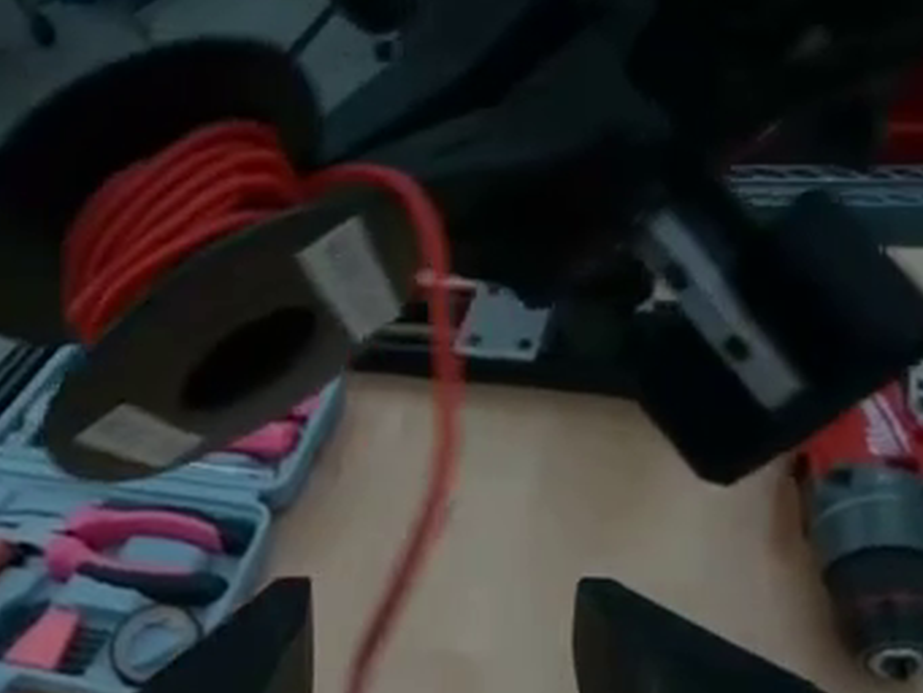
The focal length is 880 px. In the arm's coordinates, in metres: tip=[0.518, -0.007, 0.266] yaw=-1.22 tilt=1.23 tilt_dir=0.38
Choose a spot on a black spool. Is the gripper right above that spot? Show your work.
Black spool: pixel (188, 288)
Going straight down, the gripper lands: below the picture
Error right in the picture ≈ -0.032 m
Error up in the picture ≈ 0.037 m
Picture right, in the arm's axes = (cos(yaw), sin(yaw)) = (cos(-1.22), sin(-1.22)) = (0.344, -0.939)
Picture up, in the arm's axes = (-sin(yaw), cos(yaw)) = (0.939, 0.344)
Move = error right * picture right + error up * picture up = -0.032 * (0.344, -0.939) + 0.037 * (0.939, 0.344) = (0.024, 0.043) m
Target = tip + move = (0.518, -0.007) + (0.024, 0.043) = (0.542, 0.036) m
Distance to move = sqrt(0.024^2 + 0.043^2) = 0.049 m
Lined up (within 0.02 m)? 0.049 >= 0.02, so no
